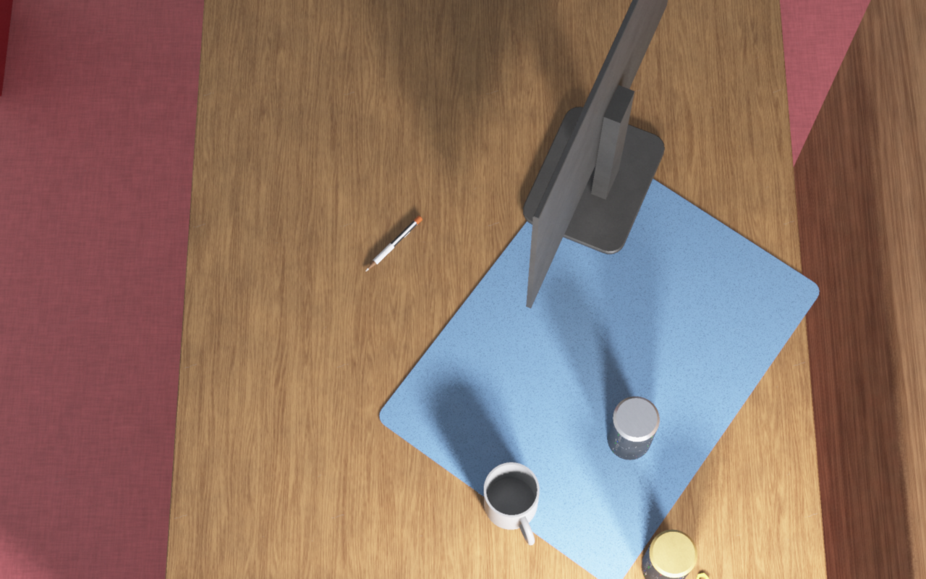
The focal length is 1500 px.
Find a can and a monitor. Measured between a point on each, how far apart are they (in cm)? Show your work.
Can: pixel (633, 428), depth ≈ 212.5 cm
Monitor: pixel (602, 147), depth ≈ 220.5 cm
Difference across the image ≈ 40.6 cm
Depth difference = 220.5 - 212.5 = 8.0 cm
Straight-line distance = √(difference across the image² + depth difference²) = √(40.6² + 8.0²) = 41.4 cm
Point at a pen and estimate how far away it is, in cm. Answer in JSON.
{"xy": [395, 242], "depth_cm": 235.1}
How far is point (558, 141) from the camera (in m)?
2.40
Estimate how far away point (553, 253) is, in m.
2.19
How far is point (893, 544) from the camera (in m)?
2.48
